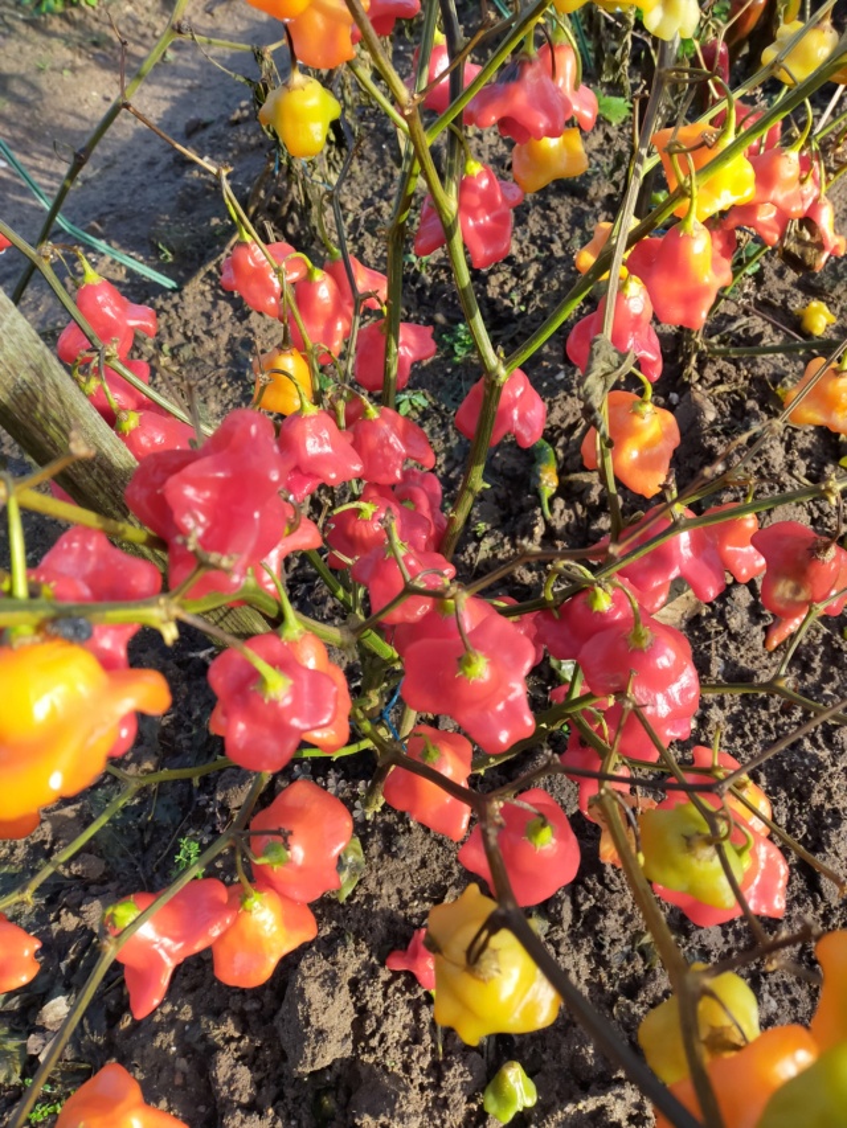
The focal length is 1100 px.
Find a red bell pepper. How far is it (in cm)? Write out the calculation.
Location: (474, 680)
Edge pixels: (410, 628), (534, 724)
Size in the image = sqrt((534 - 410)^2 + (724 - 628)^2) = 157 px
Physical size ≈ 5.6 cm
Depth = focal length * physical size / size in the image = 1100 * 5.6 / 157 = 39.2 cm
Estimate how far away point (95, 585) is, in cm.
32.2
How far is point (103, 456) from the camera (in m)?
0.400
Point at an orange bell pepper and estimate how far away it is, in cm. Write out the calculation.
Location: (637, 442)
Edge pixels: (625, 392), (649, 496)
Size in the image = sqrt((649 - 625)^2 + (496 - 392)^2) = 107 px
Physical size ≈ 4.9 cm
Depth = focal length * physical size / size in the image = 1100 * 4.9 / 107 = 50.4 cm
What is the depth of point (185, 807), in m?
0.664
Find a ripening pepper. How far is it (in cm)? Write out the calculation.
Location: (487, 975)
Edge pixels: (440, 905), (522, 1033)
Size in the image = sqrt((522 - 440)^2 + (1033 - 905)^2) = 152 px
Physical size ≈ 5.3 cm
Depth = focal length * physical size / size in the image = 1100 * 5.3 / 152 = 38.4 cm
